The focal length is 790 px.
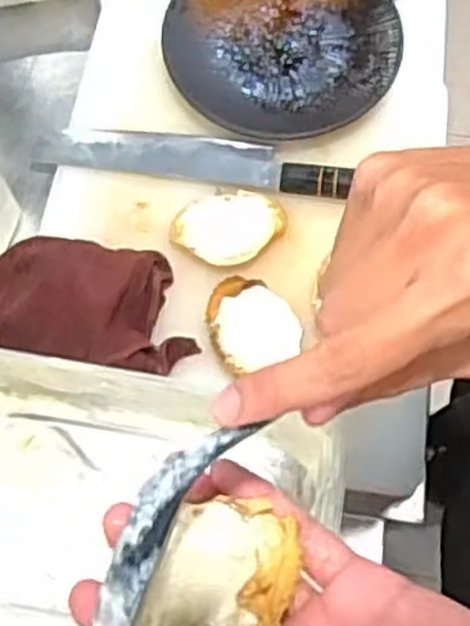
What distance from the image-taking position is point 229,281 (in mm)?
573

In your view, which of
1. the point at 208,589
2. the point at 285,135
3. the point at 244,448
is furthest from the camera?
the point at 285,135

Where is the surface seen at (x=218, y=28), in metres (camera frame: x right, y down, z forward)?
(-0.014, -0.243, 0.641)

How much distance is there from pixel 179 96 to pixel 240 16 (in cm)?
9.3

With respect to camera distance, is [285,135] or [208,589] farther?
[285,135]

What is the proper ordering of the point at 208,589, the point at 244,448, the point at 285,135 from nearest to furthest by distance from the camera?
the point at 208,589, the point at 244,448, the point at 285,135

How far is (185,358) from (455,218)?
1.140 ft

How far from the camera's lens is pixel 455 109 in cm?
153.1

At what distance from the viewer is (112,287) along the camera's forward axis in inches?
21.70

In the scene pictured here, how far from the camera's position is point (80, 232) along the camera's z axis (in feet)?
1.97

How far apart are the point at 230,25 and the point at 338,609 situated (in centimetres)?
48.2

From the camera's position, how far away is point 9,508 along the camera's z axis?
0.54m

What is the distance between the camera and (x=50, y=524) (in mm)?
533

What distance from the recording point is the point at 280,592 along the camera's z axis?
30.9 cm

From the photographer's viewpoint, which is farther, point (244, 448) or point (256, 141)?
point (256, 141)

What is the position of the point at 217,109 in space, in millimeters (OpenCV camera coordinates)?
(-14, -164, 615)

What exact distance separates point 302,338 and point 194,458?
30.0 cm

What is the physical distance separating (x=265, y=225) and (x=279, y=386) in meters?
0.33

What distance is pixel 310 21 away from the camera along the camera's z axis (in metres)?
0.64

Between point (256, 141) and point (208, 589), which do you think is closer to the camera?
point (208, 589)

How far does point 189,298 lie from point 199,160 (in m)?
0.11

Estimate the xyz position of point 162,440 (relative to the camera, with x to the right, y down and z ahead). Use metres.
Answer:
(-0.047, 0.081, 0.542)

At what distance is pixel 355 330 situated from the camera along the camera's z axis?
0.839 ft
